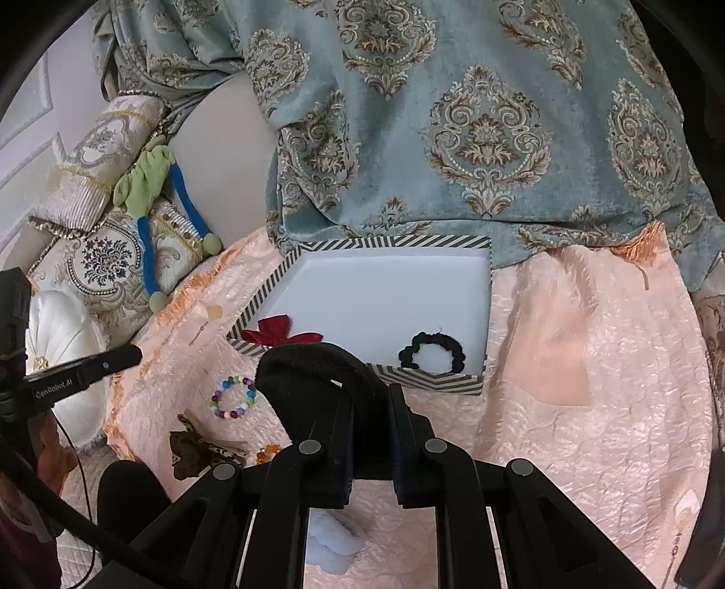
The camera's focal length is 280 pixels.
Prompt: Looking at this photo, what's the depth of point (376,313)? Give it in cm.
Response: 36.0 centimetres.

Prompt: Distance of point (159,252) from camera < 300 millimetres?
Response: No.

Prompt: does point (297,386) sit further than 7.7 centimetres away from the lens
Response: Yes.

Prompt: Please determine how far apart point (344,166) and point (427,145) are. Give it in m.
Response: 0.177 metres.

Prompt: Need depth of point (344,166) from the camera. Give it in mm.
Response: 490 millimetres.

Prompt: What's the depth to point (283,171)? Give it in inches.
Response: 19.6 inches.

